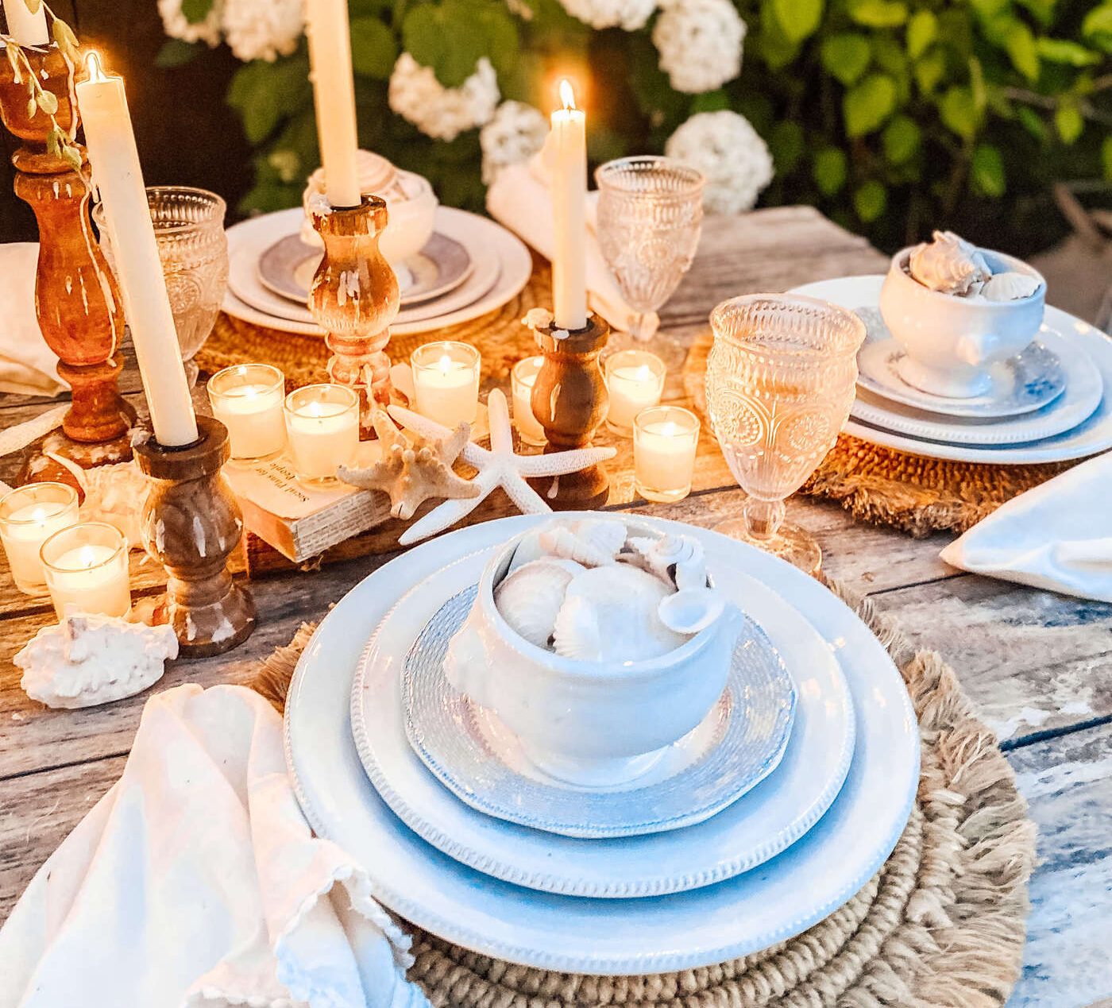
1. With the gripper opened to 0.2 m, will the bowl with seashells at 596,646 fit between the fingers?
yes
2. Is the footed glass goblet at 780,405 or is the bowl with seashells at 596,646 the farther one from the camera? Use a full sentence.
Of the footed glass goblet at 780,405 and the bowl with seashells at 596,646, the one with the larger depth is the footed glass goblet.
3. How wide should I open the fingers to get around the lit taper candle at 137,252? Use a full sentence.
The breadth of the lit taper candle at 137,252 is about 0.020 m.
4. Which is farther away in this picture, the lit taper candle at 137,252 or the white ceramic bowl at 587,694? Use a full sentence.
Of the lit taper candle at 137,252 and the white ceramic bowl at 587,694, the camera is farther from the lit taper candle.
5. To grasp the white ceramic bowl at 587,694, what opening width is needed? Use a full sentence.
The true width of the white ceramic bowl at 587,694 is 0.115 m.
6. Tell me the width of the footed glass goblet at 780,405 in the real world. Use a full sentence.
The estimated width of the footed glass goblet at 780,405 is 0.082 m.
